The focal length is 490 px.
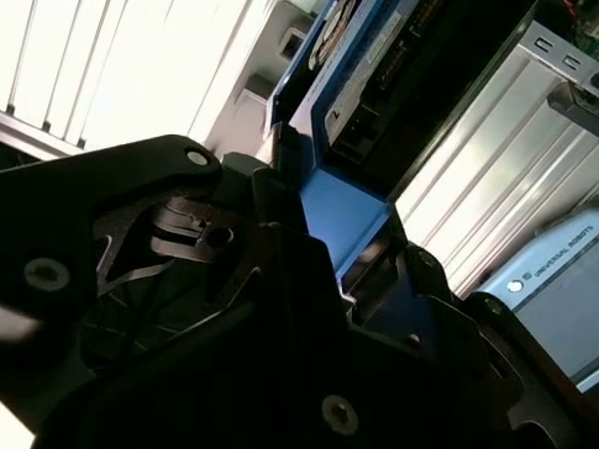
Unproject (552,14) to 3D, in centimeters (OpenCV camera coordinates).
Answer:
(15.5, -12.9, 29.5)

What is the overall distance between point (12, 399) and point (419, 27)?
11.5 centimetres

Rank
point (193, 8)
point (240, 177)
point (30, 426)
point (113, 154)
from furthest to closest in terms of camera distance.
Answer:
point (193, 8), point (240, 177), point (113, 154), point (30, 426)

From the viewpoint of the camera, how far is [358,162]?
134 millimetres

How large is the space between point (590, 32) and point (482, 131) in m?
0.126

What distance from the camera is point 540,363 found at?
0.371 feet

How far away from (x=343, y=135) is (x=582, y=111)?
27.8 cm

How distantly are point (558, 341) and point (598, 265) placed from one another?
11.5 cm

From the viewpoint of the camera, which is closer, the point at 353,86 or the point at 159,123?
the point at 353,86

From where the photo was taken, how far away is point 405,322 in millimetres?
111

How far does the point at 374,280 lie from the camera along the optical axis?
0.441 ft

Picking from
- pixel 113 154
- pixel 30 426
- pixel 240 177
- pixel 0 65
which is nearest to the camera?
pixel 30 426

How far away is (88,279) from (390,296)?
7.7 cm

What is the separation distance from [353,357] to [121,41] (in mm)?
473

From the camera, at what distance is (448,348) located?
0.094 metres

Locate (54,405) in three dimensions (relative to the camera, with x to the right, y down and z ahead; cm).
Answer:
(-3.2, 2.4, 6.5)

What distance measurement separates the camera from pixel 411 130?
0.129m

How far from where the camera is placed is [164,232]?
106 mm

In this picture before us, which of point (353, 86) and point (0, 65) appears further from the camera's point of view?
point (0, 65)

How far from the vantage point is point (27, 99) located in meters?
0.500

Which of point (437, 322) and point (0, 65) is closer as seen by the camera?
point (437, 322)

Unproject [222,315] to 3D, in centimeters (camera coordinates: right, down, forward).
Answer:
(-1.3, 1.5, 8.3)

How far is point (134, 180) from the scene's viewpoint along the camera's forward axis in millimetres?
93
